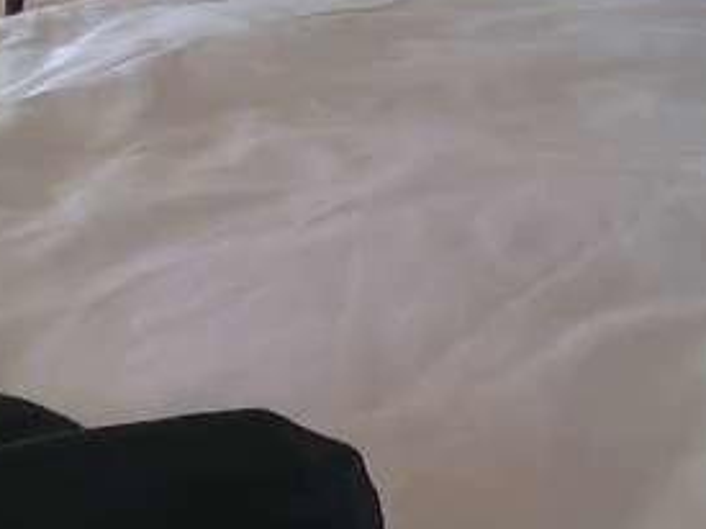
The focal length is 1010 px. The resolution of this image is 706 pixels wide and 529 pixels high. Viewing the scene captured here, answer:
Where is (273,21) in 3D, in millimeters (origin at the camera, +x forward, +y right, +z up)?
(716, -56, 168)

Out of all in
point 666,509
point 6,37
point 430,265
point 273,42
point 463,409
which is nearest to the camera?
point 666,509

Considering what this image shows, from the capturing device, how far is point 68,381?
0.966 feet

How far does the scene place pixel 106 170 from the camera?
454 mm

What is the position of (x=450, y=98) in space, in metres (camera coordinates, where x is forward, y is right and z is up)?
(0.576, 0.054, 0.092)

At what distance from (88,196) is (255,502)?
244 millimetres

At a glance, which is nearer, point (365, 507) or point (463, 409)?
point (365, 507)

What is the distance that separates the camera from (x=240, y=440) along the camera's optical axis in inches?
8.21

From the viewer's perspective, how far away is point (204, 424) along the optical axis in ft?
0.689

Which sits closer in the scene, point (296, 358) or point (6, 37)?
point (296, 358)

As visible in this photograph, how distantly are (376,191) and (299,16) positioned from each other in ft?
1.080

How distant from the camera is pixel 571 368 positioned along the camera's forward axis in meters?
0.304

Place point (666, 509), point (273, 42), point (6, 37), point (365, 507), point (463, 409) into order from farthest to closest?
point (6, 37) > point (273, 42) > point (463, 409) > point (666, 509) > point (365, 507)

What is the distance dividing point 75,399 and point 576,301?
0.548 ft

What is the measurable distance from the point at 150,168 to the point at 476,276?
0.175 meters

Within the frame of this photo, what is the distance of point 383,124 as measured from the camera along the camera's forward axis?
52.5cm

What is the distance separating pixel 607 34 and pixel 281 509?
576 millimetres

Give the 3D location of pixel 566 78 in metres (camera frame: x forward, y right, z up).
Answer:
(0.621, 0.127, 0.111)

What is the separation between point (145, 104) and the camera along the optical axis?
1.755ft

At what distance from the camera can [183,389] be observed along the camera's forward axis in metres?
0.289

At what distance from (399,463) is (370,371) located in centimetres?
4.3

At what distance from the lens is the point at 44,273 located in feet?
1.173

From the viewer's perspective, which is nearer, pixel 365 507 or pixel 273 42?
pixel 365 507
